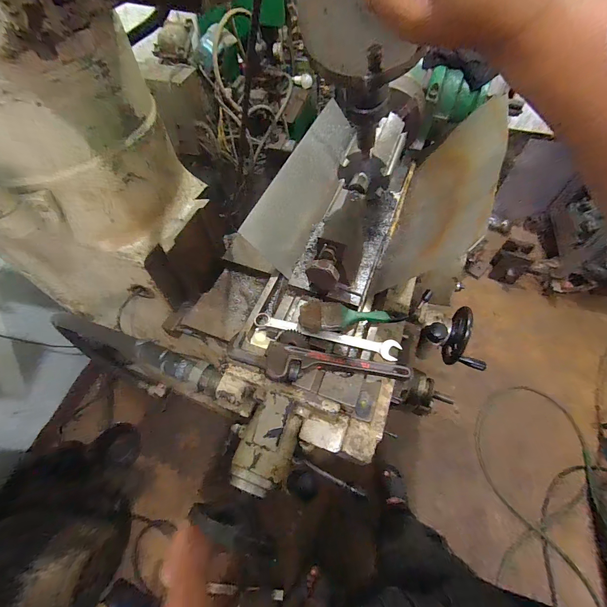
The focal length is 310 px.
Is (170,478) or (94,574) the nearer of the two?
(94,574)

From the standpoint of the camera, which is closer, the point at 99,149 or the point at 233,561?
the point at 99,149

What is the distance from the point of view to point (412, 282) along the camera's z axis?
79.8 cm

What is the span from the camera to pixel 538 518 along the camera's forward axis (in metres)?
1.391

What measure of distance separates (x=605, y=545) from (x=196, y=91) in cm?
253.3

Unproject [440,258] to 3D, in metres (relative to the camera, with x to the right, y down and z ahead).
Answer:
(0.405, -0.134, 0.909)

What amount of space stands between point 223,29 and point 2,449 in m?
2.068

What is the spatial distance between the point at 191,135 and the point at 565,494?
91.95 inches

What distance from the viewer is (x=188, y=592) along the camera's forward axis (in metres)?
0.443

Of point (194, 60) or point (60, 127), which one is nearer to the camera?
point (60, 127)

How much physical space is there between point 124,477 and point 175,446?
9.68 inches

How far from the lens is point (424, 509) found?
1.364 metres

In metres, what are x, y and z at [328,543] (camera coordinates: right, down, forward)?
(0.106, 1.020, 1.305)

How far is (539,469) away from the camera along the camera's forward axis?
4.900 feet

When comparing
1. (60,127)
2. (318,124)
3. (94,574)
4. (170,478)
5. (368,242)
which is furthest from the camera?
(170,478)

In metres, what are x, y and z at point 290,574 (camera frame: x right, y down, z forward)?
(-0.051, 1.099, 1.247)

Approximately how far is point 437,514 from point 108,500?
4.791 ft

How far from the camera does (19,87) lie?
0.422 metres

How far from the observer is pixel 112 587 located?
1.203m

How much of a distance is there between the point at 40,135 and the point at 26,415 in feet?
5.134

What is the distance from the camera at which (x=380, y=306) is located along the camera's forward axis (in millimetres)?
677

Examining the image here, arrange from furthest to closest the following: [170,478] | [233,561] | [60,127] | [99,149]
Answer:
[170,478], [233,561], [99,149], [60,127]

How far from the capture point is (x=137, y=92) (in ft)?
1.910
